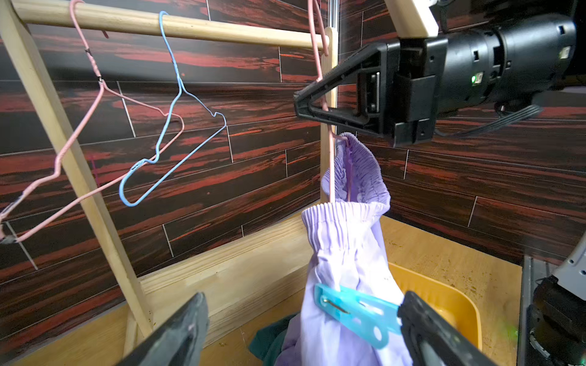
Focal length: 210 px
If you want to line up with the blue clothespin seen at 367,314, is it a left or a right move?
Right.
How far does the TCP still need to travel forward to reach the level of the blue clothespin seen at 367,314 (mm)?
Roughly 6 mm.
